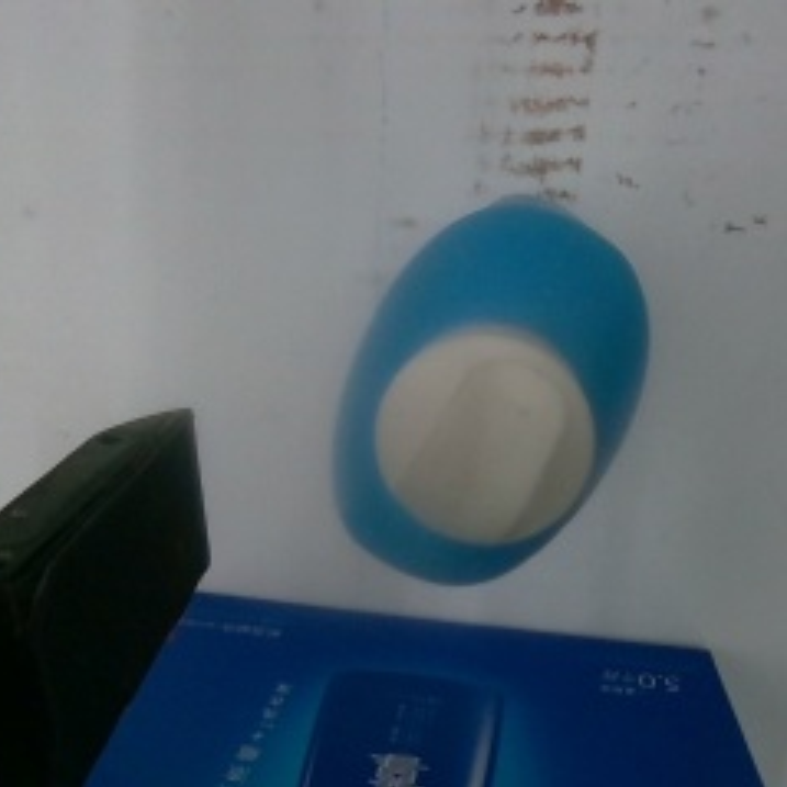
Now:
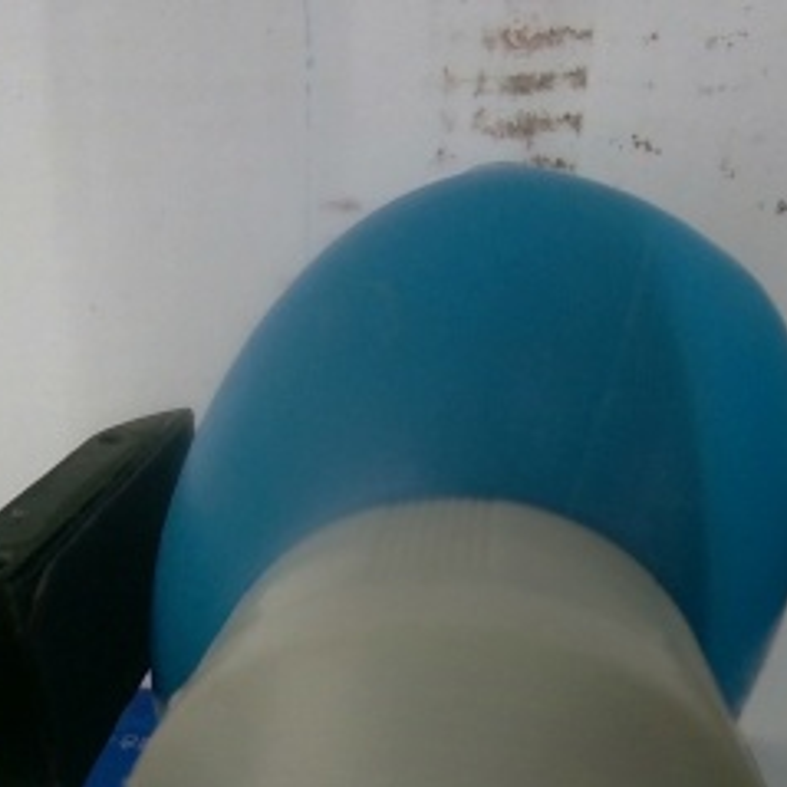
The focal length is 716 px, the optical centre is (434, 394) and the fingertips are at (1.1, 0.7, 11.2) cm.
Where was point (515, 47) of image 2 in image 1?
[532, 111]
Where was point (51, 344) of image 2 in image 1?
[184, 326]
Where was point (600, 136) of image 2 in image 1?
[595, 175]
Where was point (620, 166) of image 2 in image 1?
[609, 197]
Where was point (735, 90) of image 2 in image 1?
[694, 143]
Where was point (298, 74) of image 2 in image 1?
[375, 127]
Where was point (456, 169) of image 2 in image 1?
[489, 198]
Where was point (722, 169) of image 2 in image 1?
[685, 199]
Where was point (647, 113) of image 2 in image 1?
[628, 158]
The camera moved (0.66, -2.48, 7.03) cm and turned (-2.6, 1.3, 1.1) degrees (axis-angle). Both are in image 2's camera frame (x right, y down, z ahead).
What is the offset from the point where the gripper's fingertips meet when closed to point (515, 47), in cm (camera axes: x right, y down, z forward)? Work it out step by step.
Match in image 1: (532, 111)
Lens distortion: small
With the camera's turn undone = (532, 111) rotated by (2.6, -1.3, -1.1) degrees = (511, 72)
Parallax in y = 72 - 47 = 25 px
Pixels from centre = 72 - 394 = -322 px
Depth = (focal length * move down - pixels from centre * move ahead) / parallax = (716 * (-2.48) - (-322) * 7.03) / 25 = (-1775.68 - (-2263.66)) / 25 = 487.98 / 25 = 19.5 cm
Right of the camera = (x - centre x) * depth / focal length = (515 - 434) * 19.5 / 716 = 2.2 cm
Down from the camera = (y - centre y) * depth / focal length = (47 - 394) * 19.5 / 716 = -9.5 cm
From the fingertips = (right, down, depth) - fingertips = (2.2, -9.5, 19.5) - (1.1, 0.7, 11.2) = (1.1, -10.2, 8.3) cm
Between the fingers? no
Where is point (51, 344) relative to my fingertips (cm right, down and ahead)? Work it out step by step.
Match in image 1: (184, 326)
Lens distortion: small
With the camera's turn undone = (184, 326) rotated by (2.6, -1.3, -1.1) degrees = (163, 297)
Parallax in x = 163 - 51 = 112 px
Pixels from centre = 163 - 434 = -271 px
Depth = (focal length * move right - pixels from centre * move ahead) / parallax = (716 * 0.66 - (-271) * 7.03) / 112 = (472.56 - (-1905.13)) / 112 = 2377.69 / 112 = 21.2 cm
Right of the camera ≈ -11.5 cm
Down from the camera ≈ -1.5 cm
From the fingertips = (right, down, depth) - fingertips = (-11.5, -1.5, 21.2) - (1.1, 0.7, 11.2) = (-12.6, -2.2, 10.0) cm
Between the fingers? no
